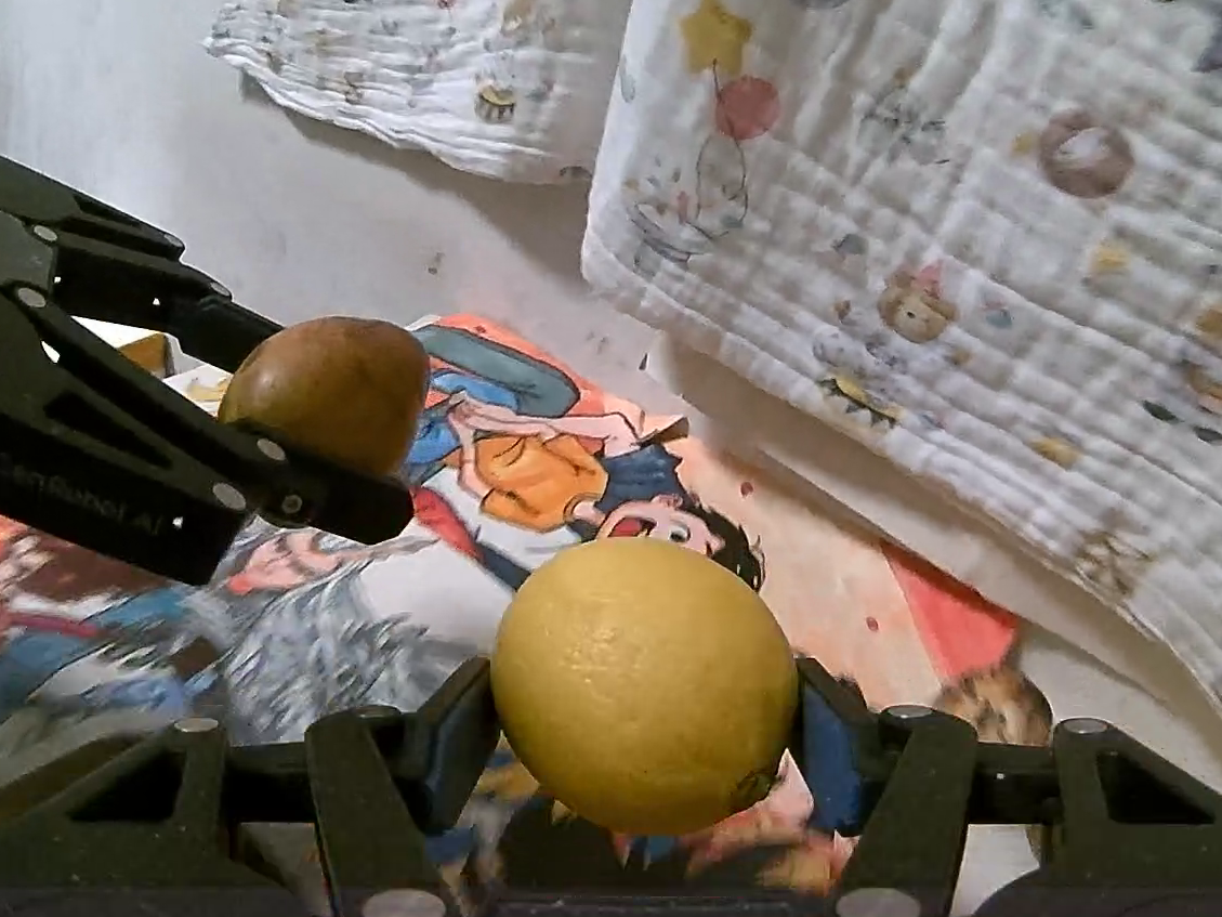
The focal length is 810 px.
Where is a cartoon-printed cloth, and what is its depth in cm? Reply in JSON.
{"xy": [1056, 104], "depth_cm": 24.3}
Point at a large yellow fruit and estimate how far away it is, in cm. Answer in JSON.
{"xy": [642, 676], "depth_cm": 11.7}
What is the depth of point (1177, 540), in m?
0.26
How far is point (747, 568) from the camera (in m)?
0.37
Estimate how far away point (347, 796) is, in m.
0.07
